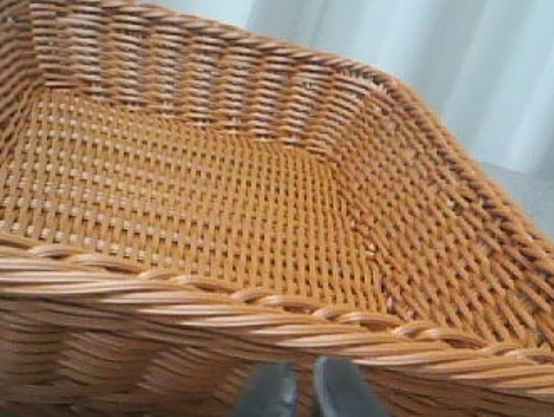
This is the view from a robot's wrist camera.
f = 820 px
Depth check: is the spot at (52, 126) in front of the spot at (342, 409) from the camera's point of view?
no

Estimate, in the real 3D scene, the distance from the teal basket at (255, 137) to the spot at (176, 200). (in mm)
can't see any teal basket

what depth is the spot at (30, 226) at
(in mm)
311

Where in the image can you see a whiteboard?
no whiteboard visible

Is the spot at (404, 22) or the brown wicker basket at (186, 295) the nearer one?
brown wicker basket at (186, 295)

